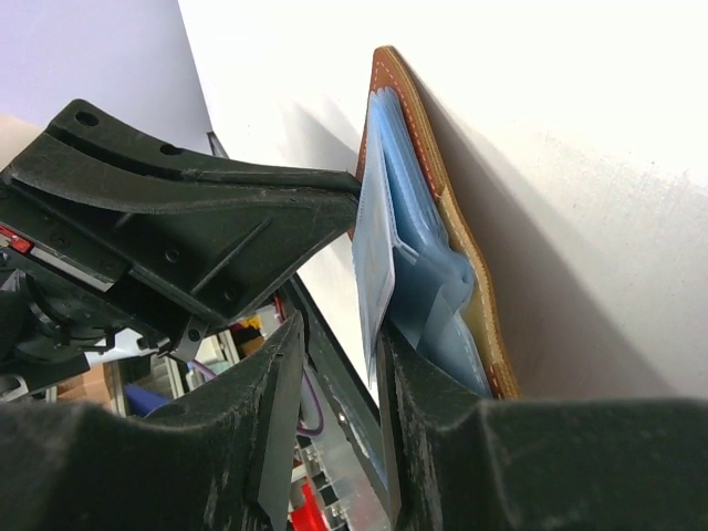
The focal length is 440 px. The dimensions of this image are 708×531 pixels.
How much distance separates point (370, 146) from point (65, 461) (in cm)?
11.0

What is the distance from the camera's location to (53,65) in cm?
52.5

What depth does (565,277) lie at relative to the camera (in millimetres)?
98

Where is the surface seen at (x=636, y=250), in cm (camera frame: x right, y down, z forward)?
(5.1, -0.3, 7.9)

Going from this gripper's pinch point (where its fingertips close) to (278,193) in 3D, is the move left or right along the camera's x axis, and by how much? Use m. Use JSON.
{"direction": "left", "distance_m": 0.024}

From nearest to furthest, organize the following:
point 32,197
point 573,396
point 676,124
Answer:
point 676,124, point 573,396, point 32,197

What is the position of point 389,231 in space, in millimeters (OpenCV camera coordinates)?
(8, -9, 112)

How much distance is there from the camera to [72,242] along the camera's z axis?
0.16 m

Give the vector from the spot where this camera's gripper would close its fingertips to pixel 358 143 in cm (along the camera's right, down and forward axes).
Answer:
(0.7, -7.0, 2.7)

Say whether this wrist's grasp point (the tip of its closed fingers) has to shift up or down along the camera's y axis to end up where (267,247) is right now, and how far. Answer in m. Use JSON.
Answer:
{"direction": "up", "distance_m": 0.028}

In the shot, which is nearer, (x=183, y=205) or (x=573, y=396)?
(x=573, y=396)

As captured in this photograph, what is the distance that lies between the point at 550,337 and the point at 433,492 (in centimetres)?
6.8

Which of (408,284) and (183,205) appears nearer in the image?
(408,284)

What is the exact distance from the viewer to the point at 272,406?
9.2 centimetres

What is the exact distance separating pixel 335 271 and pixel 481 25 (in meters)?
0.20

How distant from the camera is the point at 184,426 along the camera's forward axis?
5.8cm

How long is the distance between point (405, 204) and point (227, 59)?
316 mm

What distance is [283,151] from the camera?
289 millimetres

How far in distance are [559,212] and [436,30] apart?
56 mm

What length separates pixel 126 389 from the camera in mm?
2414

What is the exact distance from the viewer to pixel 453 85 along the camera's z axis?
0.11 meters

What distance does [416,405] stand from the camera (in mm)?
74

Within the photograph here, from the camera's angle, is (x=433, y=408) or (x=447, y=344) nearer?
(x=433, y=408)

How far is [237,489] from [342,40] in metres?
0.15

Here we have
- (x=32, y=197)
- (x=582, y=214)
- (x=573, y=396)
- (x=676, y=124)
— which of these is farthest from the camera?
(x=32, y=197)

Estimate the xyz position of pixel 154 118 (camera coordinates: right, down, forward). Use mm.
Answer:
(-291, -214, 618)

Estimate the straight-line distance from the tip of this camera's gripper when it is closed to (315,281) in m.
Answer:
0.19
